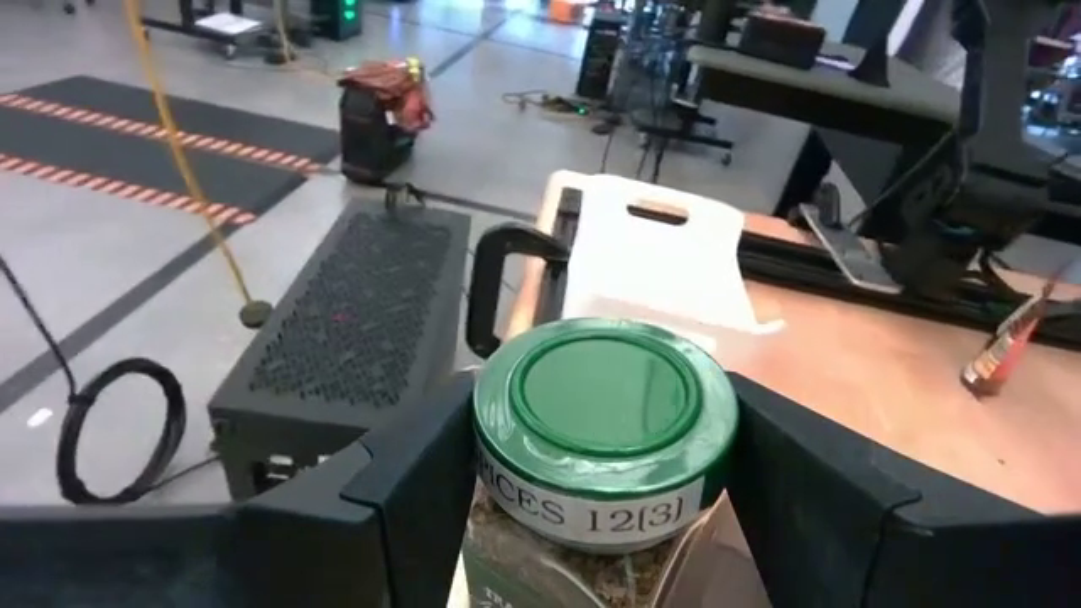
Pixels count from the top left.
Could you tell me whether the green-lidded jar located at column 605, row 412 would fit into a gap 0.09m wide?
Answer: Yep
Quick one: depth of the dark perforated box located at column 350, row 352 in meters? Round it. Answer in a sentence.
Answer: Its depth is about 0.74m.
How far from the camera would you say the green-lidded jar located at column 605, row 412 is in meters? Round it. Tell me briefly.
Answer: Around 0.08m.
